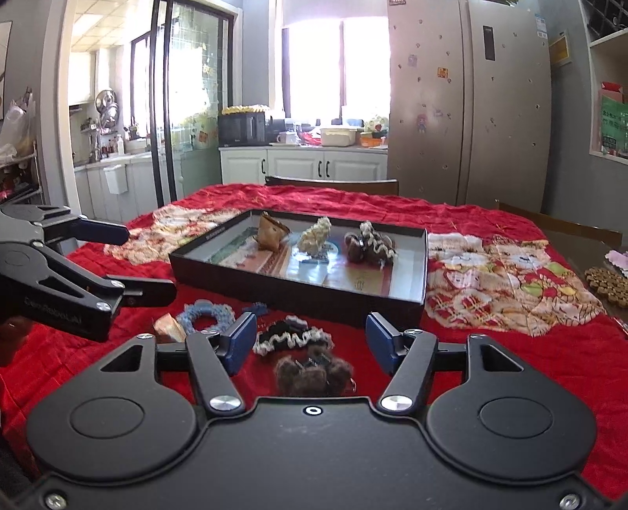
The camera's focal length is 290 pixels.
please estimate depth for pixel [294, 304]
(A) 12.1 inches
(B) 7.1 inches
A
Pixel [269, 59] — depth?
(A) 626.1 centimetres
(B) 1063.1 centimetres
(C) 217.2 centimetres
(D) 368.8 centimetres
C
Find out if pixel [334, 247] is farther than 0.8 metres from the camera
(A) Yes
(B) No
B
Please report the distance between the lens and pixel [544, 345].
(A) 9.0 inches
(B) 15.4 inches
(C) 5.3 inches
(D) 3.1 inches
A
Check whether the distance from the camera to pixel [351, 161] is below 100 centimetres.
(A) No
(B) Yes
A
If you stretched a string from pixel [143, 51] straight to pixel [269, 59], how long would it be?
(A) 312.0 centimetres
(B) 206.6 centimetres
B
